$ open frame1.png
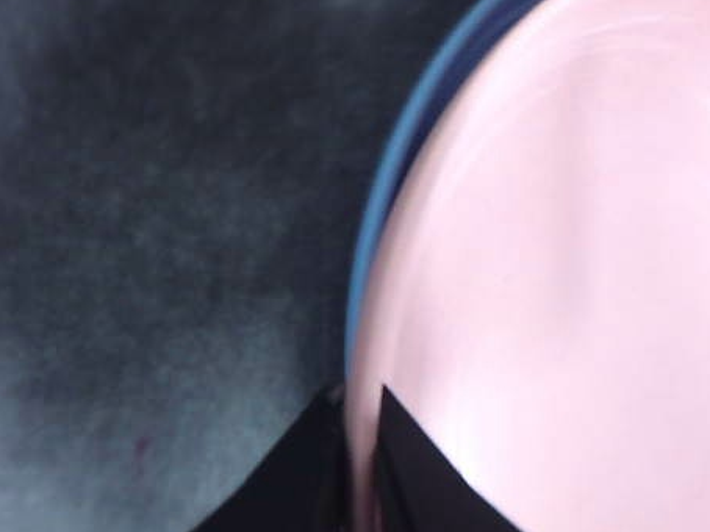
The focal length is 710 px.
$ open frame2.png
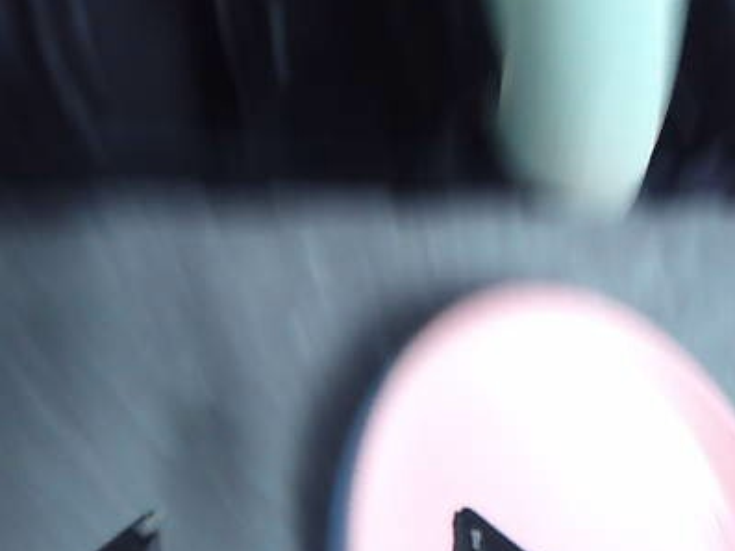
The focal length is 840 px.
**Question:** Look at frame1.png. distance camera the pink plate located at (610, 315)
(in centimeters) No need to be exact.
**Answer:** 19 centimetres

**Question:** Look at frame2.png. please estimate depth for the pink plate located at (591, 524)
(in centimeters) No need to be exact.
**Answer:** 32 centimetres

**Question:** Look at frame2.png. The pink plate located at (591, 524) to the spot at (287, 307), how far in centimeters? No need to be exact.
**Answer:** 14 centimetres

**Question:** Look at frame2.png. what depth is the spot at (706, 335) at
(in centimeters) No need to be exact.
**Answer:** 40 centimetres

